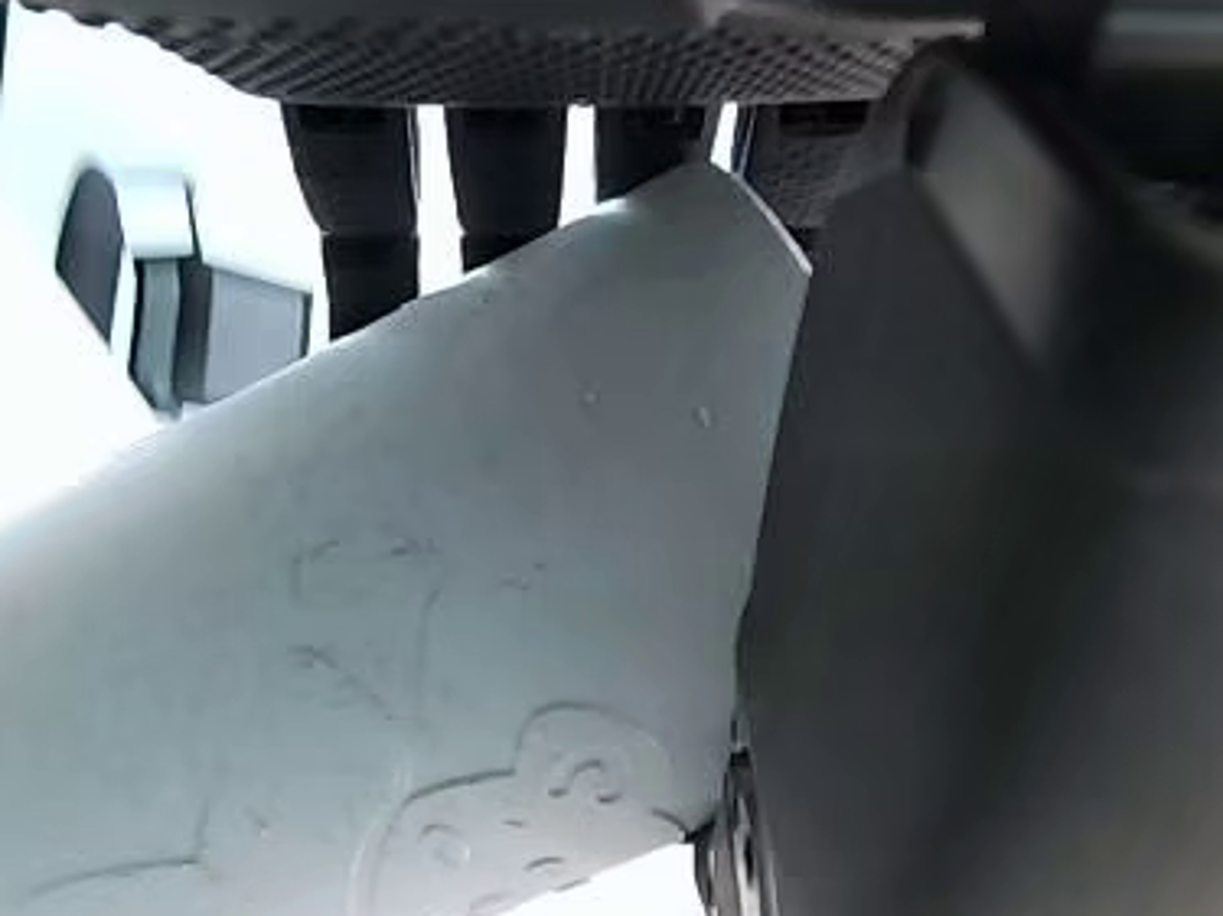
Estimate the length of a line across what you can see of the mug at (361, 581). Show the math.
Actual span ~ 5.4 cm
Opposite edges: (260, 382), (525, 902)
Span in the image = sqrt((525 - 260)**2 + (902 - 382)**2) = 584 px
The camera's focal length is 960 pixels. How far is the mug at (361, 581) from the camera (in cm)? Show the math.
Distance from the camera = focal length * actual span / span in the image = 960 * 5.4 / 584 = 8.9 cm
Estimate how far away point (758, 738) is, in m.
0.073
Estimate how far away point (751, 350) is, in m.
0.081
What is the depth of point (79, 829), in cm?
8.4
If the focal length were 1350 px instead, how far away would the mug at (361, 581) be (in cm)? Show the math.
Distance from the camera = focal length * actual span / span in the image = 1350 * 5.4 / 584 = 12.5 cm
